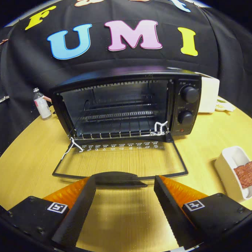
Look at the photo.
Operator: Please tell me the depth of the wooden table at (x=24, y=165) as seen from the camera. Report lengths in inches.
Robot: About 10.5 inches.
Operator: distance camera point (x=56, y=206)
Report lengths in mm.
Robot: About 59 millimeters.
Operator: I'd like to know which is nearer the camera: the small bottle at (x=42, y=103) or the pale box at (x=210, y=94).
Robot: The pale box.
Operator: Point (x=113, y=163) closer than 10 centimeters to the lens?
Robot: No.
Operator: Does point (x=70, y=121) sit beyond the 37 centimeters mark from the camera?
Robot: No.
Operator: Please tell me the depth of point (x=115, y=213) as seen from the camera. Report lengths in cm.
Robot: About 15.3 centimeters.
